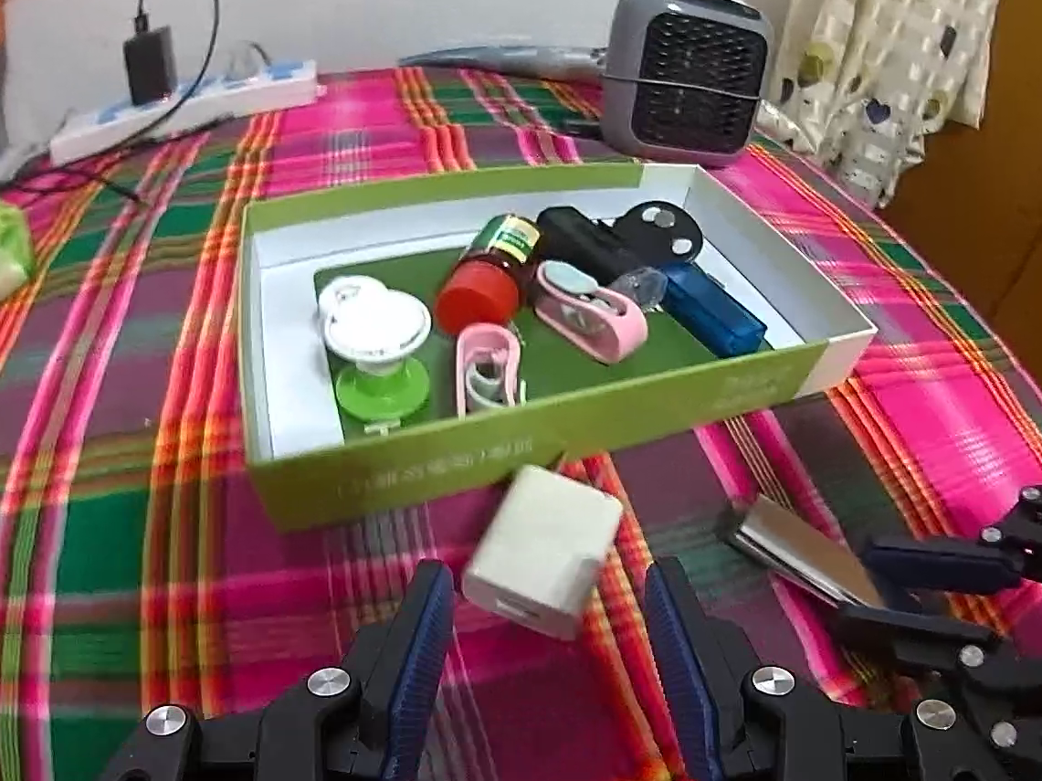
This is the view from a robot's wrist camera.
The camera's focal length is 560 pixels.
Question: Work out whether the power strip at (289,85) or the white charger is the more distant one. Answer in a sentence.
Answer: For the power strip at (289,85) versus the white charger, the deeper object is the power strip.

